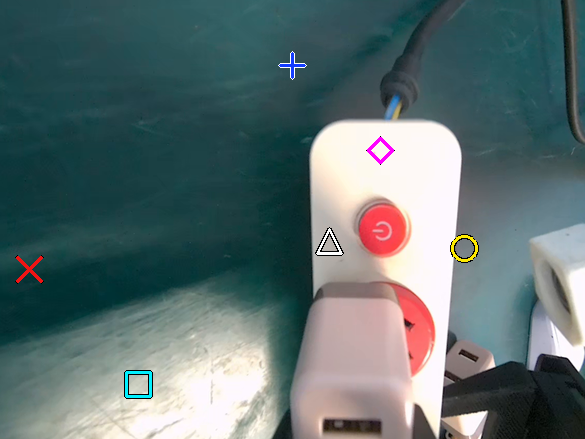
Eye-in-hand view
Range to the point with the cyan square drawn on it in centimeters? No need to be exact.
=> 11 cm or so.
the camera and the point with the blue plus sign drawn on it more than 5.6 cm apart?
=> Yes
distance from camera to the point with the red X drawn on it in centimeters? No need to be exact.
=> Roughly 9 cm from the viewpoint.
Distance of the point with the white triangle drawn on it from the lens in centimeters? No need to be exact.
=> Looks like 10 cm.
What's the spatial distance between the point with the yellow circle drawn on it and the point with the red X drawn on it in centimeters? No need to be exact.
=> 19 cm
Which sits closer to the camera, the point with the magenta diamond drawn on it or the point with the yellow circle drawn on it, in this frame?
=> That would be the point with the magenta diamond drawn on it.
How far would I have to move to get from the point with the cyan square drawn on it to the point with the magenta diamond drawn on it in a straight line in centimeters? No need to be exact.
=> They're about 10 cm apart.
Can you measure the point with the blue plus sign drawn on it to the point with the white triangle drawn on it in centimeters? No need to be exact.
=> About 6 cm apart.
